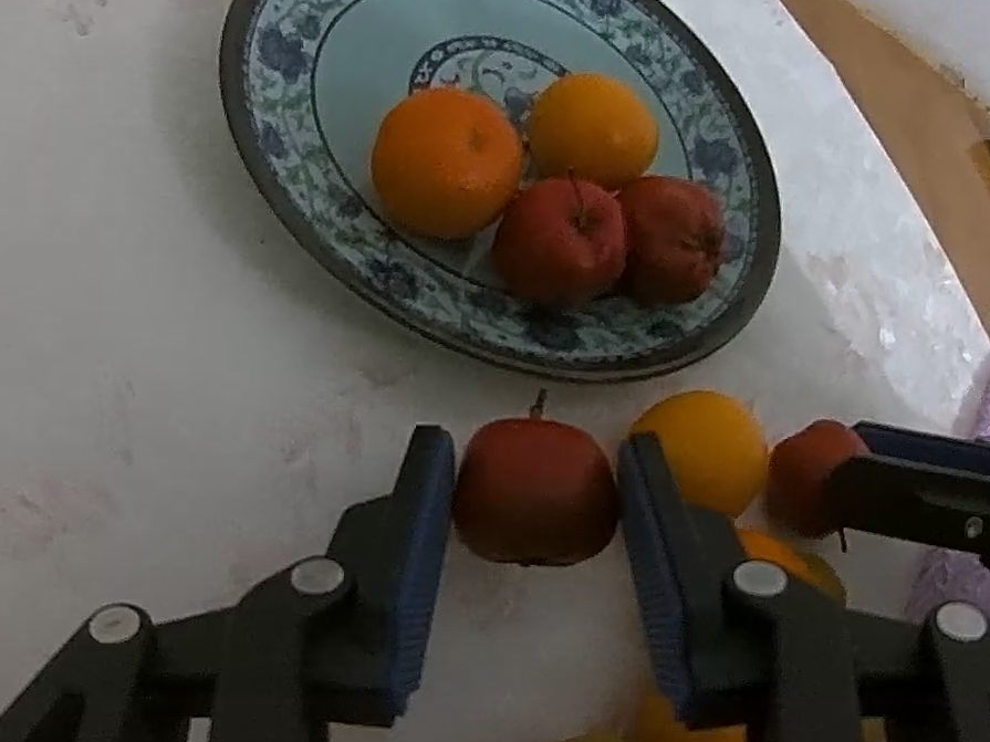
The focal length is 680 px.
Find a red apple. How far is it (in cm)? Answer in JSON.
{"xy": [670, 215], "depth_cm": 16.6}
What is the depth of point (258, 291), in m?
0.147
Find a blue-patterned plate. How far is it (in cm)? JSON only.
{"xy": [376, 6], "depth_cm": 19.9}
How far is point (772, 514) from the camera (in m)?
0.166
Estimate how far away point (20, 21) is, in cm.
14.5
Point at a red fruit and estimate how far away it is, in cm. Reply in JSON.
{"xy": [560, 234], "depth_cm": 15.2}
